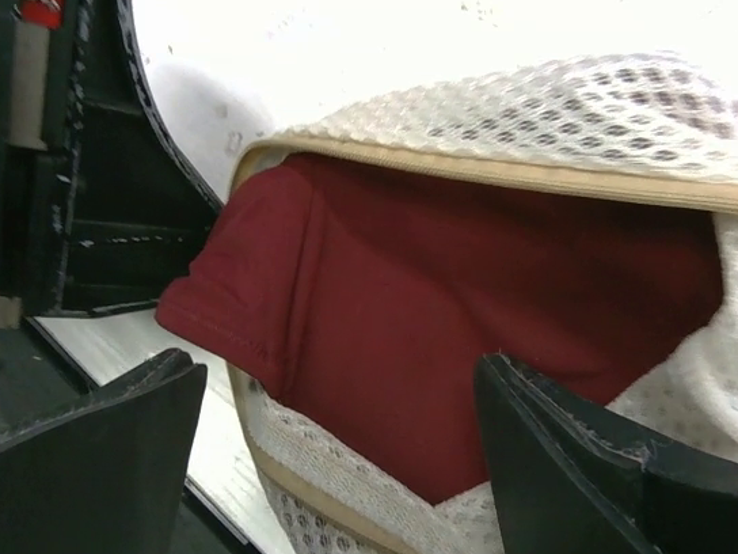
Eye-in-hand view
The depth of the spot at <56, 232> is 15.4 cm.
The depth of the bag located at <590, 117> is 12.9 cm.
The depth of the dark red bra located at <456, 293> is 15.6 cm.
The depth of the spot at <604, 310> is 14.7 cm.
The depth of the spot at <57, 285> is 16.0 cm.
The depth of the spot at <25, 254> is 15.2 cm.
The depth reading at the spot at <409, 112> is 15.1 cm.
